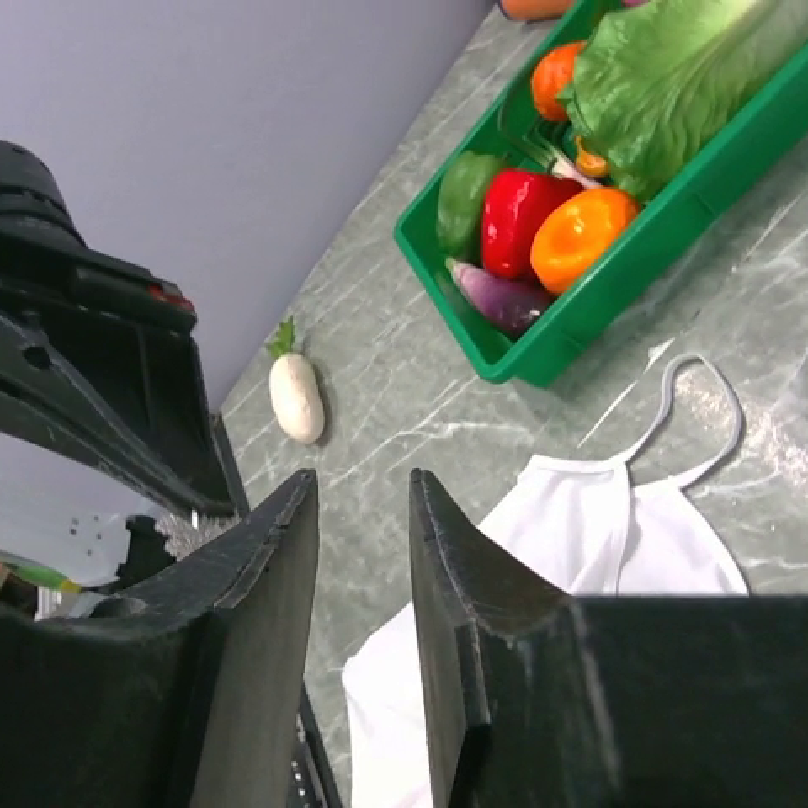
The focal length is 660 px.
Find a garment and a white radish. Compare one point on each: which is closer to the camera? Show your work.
Garment: at (598, 534), depth: about 43.2 cm
White radish: at (292, 382), depth: about 72.6 cm
Comparison: 43.2 < 72.6
Answer: garment
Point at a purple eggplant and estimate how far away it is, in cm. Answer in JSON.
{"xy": [512, 303], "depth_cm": 51.0}
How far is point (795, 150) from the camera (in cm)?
43.0
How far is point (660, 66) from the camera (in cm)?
40.3
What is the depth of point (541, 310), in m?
0.492
